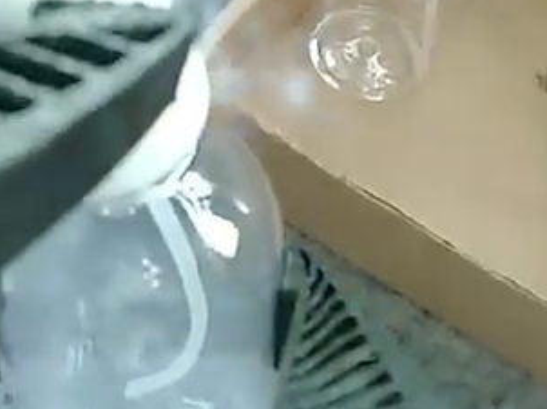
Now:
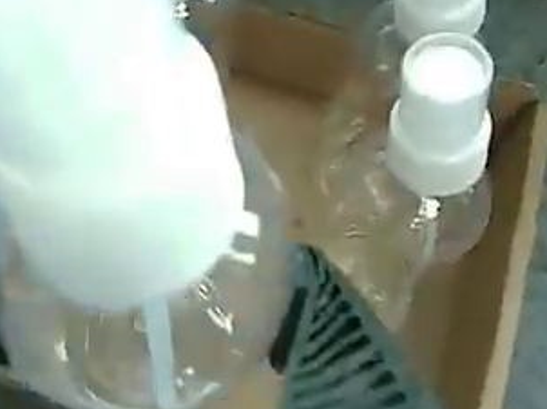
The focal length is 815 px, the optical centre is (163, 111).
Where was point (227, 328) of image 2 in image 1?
moved
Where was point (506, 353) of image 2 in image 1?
out of view
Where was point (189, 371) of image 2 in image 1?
moved
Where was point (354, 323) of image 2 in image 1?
on the gripper
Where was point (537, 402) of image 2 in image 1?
out of view
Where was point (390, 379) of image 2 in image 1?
on the gripper
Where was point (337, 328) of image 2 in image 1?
on the gripper
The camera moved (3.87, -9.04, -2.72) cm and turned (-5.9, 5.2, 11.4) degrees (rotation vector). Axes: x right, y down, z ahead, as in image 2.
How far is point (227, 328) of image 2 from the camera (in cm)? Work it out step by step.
In image 1: it moved, so can't triangulate
Estimated depth ≈ 10.5 cm
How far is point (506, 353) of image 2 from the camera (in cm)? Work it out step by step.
In image 1: out of view, so can't triangulate
Estimated depth ≈ 23.9 cm
